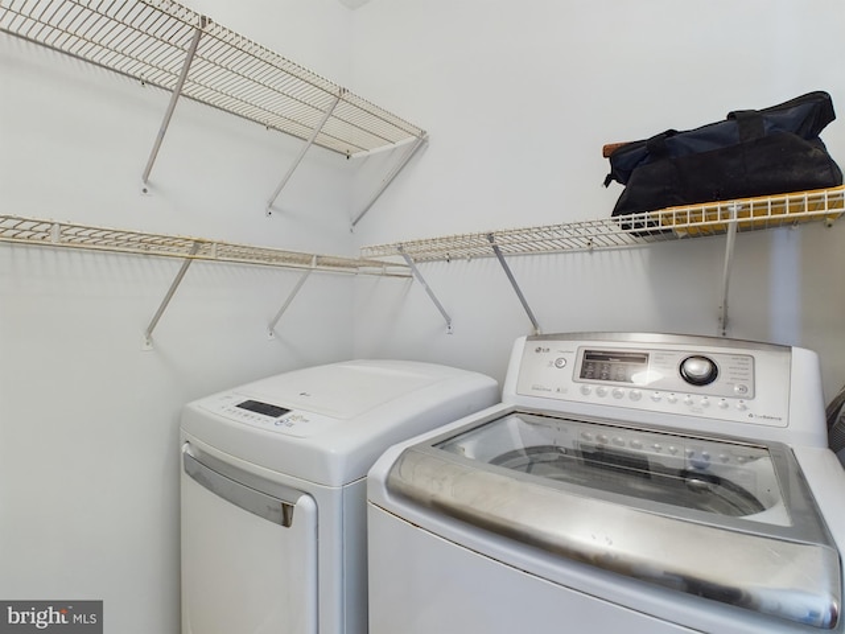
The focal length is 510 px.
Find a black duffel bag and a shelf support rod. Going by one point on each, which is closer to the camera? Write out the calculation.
Black duffel bag: at (729, 157), depth: about 97.8 cm
Shelf support rod: at (174, 98), depth: about 120.9 cm
Depths: 97.8 < 120.9
Closer: black duffel bag
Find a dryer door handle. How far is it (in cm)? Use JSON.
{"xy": [236, 489], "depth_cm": 108.5}
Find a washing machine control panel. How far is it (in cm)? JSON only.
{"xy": [662, 375], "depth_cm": 106.9}
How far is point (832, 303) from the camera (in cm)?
112.5
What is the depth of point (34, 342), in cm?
115.6
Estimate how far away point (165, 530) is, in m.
1.38
